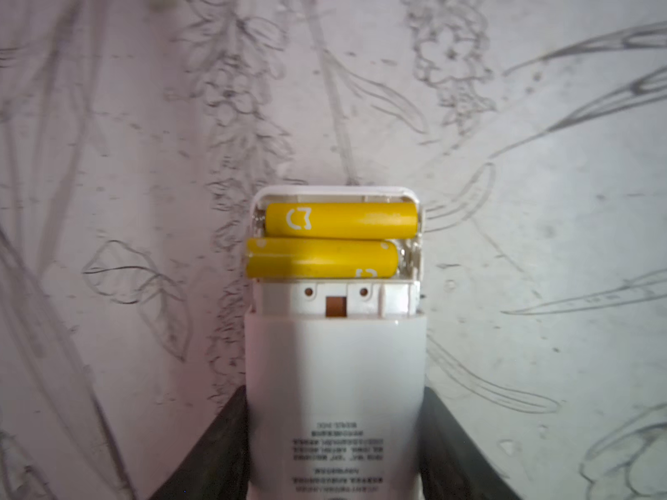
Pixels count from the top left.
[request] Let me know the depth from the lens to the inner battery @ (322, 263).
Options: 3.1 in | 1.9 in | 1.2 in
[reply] 3.1 in
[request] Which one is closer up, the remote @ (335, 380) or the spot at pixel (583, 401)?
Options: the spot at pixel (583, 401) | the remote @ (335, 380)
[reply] the remote @ (335, 380)
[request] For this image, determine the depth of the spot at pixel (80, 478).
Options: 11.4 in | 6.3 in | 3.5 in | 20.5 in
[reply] 6.3 in
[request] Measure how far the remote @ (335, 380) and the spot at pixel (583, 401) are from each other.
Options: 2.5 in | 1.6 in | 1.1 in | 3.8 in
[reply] 3.8 in
